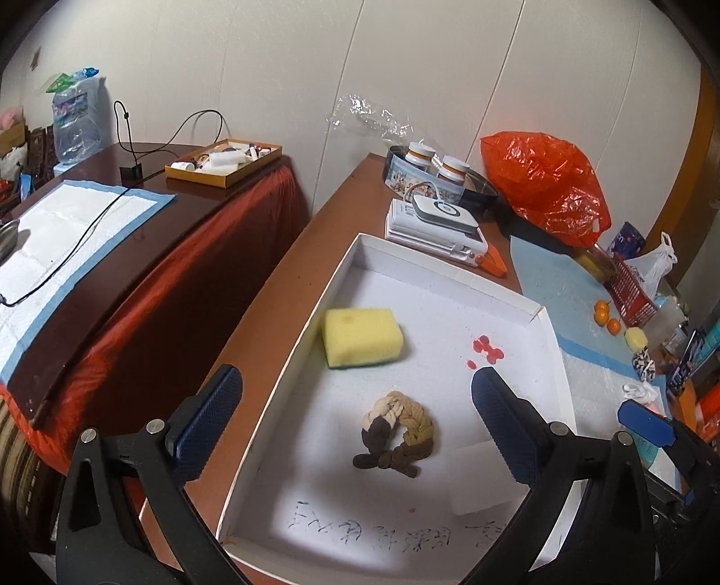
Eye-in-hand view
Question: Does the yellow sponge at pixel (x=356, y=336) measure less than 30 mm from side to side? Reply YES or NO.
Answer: NO

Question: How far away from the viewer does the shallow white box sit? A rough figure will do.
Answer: I'd say 129 mm.

